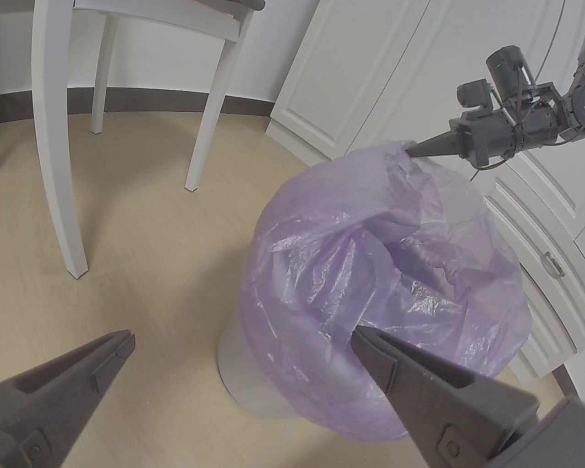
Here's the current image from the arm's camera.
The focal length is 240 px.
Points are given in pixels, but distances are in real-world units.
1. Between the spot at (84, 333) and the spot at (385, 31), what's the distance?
1097 millimetres
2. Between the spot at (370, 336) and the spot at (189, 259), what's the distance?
381 millimetres
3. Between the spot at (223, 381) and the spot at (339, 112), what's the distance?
895 millimetres
